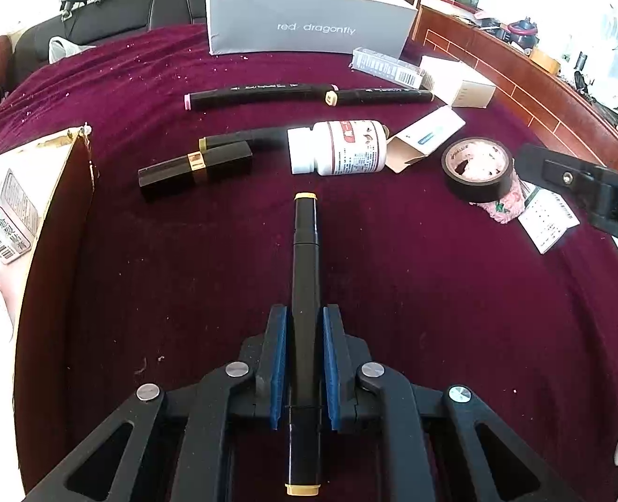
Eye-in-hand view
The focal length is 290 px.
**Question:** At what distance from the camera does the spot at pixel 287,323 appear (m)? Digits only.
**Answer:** 0.112

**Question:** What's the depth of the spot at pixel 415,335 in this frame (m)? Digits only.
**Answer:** 0.134

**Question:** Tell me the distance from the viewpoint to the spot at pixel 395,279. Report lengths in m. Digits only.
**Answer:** 0.152

